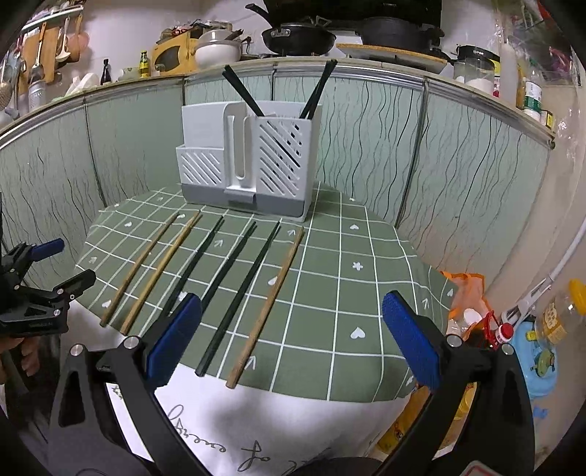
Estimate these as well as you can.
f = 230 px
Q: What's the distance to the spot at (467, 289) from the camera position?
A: 49.0 cm
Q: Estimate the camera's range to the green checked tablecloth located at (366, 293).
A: 24.8 cm
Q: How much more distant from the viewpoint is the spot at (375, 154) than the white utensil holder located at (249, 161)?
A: 24.0 cm
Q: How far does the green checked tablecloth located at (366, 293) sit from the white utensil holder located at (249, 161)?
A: 25.2 cm
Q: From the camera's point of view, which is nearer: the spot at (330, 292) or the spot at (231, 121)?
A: the spot at (330, 292)
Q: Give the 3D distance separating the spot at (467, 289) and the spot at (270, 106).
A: 68.3 cm
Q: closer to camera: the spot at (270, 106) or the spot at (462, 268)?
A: the spot at (270, 106)
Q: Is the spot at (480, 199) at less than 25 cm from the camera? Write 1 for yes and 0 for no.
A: 0
